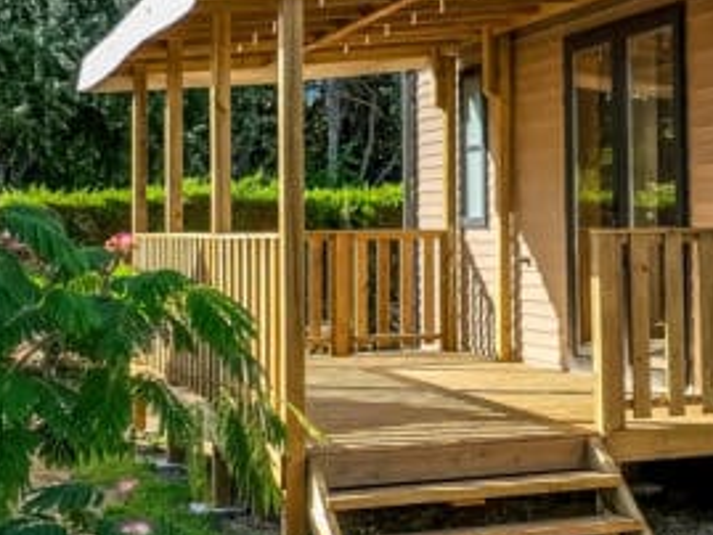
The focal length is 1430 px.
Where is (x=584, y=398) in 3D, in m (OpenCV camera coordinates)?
(1.13, 0.65, 7.05)

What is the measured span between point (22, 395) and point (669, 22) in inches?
212

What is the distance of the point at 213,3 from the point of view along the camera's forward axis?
635 cm

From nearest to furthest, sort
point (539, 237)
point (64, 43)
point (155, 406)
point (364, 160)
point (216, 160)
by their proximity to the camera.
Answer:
point (155, 406) < point (216, 160) < point (539, 237) < point (64, 43) < point (364, 160)

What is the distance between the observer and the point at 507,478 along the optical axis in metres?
5.95

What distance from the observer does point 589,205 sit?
8227mm

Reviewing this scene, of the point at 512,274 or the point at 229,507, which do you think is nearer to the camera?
the point at 229,507

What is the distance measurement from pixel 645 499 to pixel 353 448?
213 centimetres

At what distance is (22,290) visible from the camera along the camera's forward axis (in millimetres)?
2555

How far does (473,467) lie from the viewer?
19.5 feet

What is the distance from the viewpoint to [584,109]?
8.24m

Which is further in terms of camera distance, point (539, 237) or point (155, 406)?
point (539, 237)

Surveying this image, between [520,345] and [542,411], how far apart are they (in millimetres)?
2446

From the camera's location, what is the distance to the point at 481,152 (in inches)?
380

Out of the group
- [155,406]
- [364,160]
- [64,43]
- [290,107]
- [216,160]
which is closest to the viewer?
[155,406]

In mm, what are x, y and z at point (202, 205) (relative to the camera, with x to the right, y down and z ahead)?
(-1433, -594, 13684)

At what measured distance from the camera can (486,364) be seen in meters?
8.90

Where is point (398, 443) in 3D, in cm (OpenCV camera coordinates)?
(18, 71, 587)

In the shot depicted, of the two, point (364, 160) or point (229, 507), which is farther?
point (364, 160)

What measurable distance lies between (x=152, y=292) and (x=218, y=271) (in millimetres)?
4176

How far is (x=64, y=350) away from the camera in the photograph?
2772 millimetres

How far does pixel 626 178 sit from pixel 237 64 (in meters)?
3.25

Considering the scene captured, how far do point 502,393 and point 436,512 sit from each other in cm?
70
